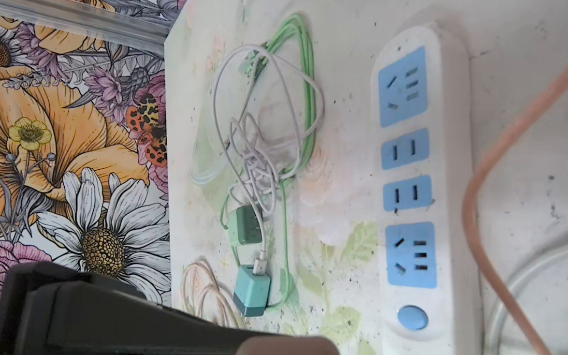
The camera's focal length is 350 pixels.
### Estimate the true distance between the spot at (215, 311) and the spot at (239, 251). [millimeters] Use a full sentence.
The distance from the spot at (215, 311) to the spot at (239, 251) is 131 mm.

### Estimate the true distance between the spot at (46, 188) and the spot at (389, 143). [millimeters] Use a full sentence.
The distance from the spot at (46, 188) to the spot at (389, 143) is 739 mm.

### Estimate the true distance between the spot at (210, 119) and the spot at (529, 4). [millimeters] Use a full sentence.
The distance from the spot at (210, 119) to the spot at (529, 4) is 446 mm.

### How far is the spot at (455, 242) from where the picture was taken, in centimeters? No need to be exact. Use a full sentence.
Along the camera's viewing axis, the spot at (455, 242) is 18 cm out.

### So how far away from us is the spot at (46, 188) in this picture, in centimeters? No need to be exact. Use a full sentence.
Relative to the camera, the spot at (46, 188) sits at a depth of 72 cm.

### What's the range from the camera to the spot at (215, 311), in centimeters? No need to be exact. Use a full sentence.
The depth of the spot at (215, 311) is 52 cm.

